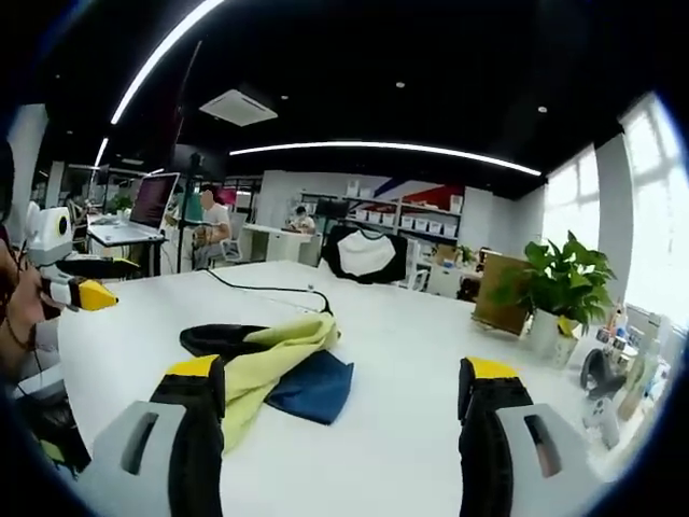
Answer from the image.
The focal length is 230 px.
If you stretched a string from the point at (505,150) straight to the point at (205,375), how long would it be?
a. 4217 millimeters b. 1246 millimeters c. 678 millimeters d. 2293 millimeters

a

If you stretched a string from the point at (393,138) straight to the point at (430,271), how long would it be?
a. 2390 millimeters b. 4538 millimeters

a

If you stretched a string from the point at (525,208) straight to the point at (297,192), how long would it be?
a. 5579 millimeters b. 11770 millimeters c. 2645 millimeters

a

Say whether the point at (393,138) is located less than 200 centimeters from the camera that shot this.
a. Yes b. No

b

